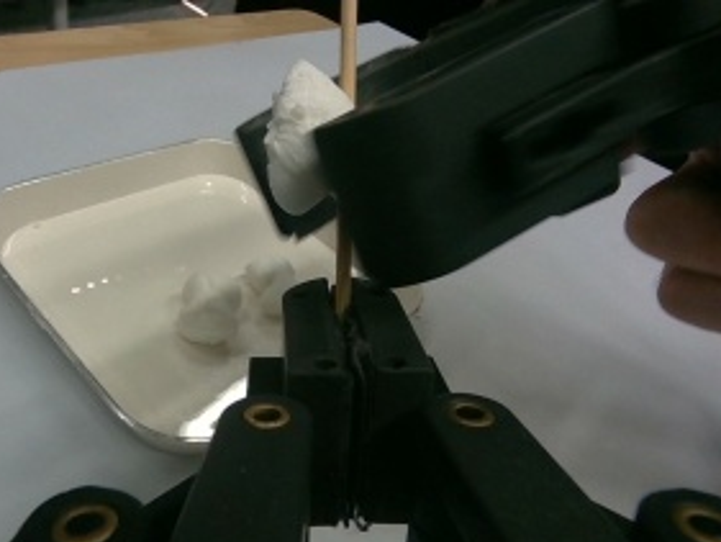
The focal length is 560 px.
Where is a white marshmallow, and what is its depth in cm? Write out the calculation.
Location: (209, 314)
Endpoints: (205, 343), (213, 277)
Span in pixels = √((213 − 205)² + (343 − 277)²) = 66 px
Physical span ≈ 2.6 cm
Distance from the camera = focal length × physical span / span in pixels = 560 × 2.6 / 66 = 22.1 cm
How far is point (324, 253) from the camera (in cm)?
27.6
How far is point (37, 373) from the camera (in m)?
0.196
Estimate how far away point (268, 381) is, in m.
0.087
